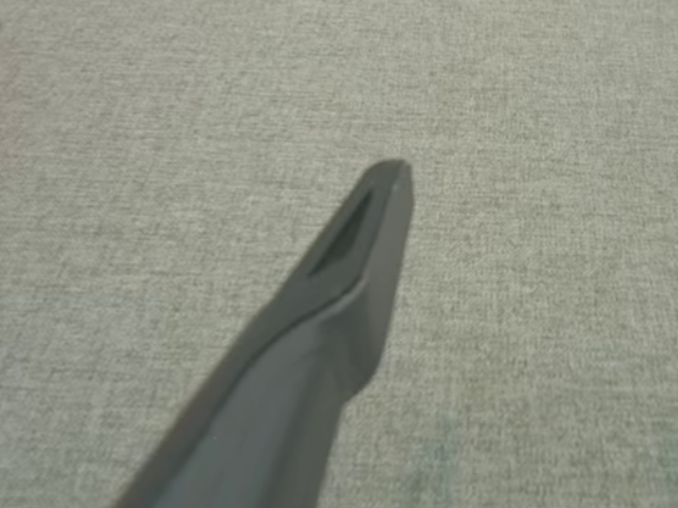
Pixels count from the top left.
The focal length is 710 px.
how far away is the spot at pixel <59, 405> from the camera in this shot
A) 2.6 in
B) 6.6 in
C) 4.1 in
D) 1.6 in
B
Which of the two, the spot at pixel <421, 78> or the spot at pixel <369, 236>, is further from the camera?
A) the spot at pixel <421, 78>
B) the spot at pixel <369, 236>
A
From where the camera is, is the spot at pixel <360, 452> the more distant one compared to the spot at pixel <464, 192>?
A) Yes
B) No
B
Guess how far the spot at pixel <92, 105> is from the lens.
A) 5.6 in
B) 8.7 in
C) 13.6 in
B
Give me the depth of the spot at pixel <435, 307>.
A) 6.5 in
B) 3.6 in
A
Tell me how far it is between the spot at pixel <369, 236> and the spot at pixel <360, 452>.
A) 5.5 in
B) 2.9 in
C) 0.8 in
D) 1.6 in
B
